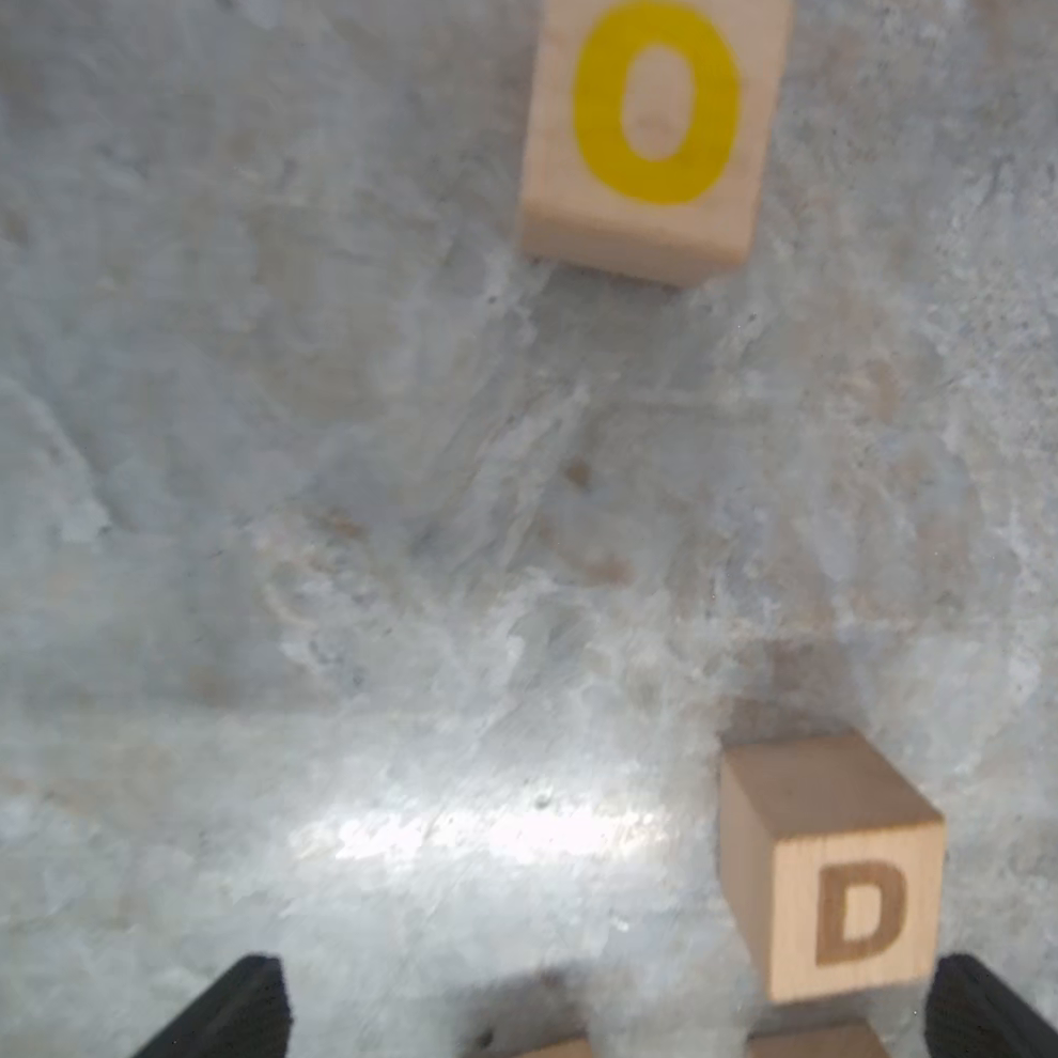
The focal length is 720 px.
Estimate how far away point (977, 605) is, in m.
0.143
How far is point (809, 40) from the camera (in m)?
0.114
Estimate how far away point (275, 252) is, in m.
0.109
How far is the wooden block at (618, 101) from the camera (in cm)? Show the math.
Physical size: about 2.9 cm
Opposite edges: (533, 86), (769, 129)
Size in the image = sqrt((769 - 533)^2 + (129 - 86)^2) = 240 px
Depth = focal length * physical size / size in the image = 720 * 2.9 / 240 = 8.7 cm
